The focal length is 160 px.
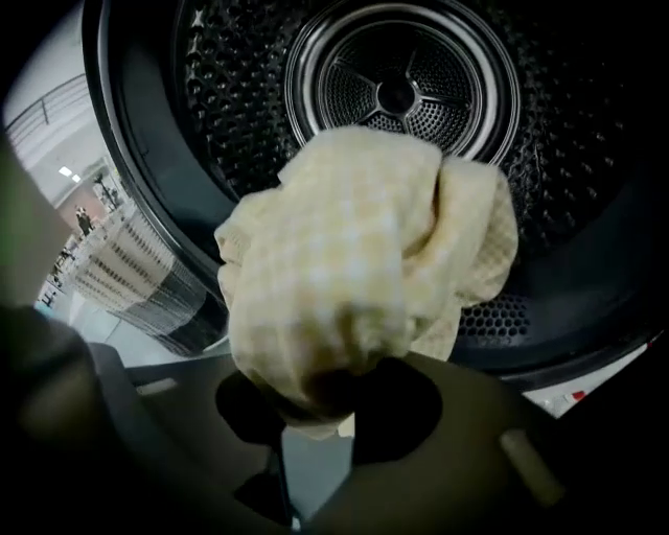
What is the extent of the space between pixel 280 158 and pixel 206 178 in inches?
9.46

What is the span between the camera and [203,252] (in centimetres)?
13.0

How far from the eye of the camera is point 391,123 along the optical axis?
11.69 inches

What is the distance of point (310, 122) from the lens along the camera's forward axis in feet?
1.106

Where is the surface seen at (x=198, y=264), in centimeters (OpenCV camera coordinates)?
(-15.7, 0.3, 15.6)

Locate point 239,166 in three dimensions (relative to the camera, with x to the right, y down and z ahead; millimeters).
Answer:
(-170, -181, 248)

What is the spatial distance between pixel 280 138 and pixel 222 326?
0.527 meters

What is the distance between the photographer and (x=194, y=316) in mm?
297

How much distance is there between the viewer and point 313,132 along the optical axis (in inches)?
13.84

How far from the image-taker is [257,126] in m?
0.258

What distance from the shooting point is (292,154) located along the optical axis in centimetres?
35.8

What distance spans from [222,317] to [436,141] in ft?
2.378

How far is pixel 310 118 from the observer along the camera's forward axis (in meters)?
0.330

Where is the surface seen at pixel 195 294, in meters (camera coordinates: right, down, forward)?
(-0.300, 0.071, 0.288)

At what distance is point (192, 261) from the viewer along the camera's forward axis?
152mm
